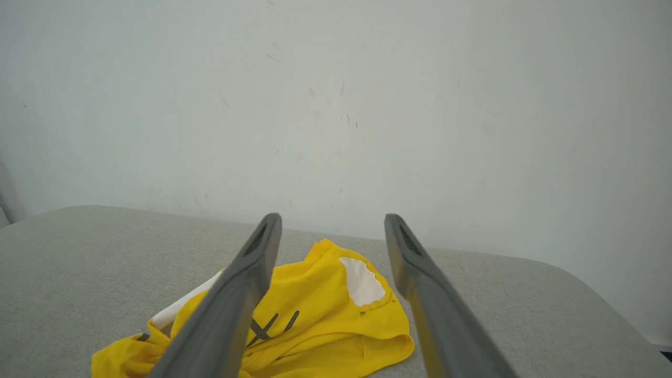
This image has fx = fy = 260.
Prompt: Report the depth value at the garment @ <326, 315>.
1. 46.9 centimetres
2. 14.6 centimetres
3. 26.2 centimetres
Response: 3.

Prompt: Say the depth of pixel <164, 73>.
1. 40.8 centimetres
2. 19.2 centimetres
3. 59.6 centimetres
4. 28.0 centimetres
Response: 3.

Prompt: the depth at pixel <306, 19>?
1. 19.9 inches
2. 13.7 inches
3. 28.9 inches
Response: 1.

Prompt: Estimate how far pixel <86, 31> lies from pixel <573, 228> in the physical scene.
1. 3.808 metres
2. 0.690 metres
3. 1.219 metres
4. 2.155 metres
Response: 3.

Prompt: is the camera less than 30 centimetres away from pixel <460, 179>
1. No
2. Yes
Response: 1.

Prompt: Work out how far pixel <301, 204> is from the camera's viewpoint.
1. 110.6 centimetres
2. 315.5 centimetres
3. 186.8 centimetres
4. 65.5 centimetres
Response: 4.

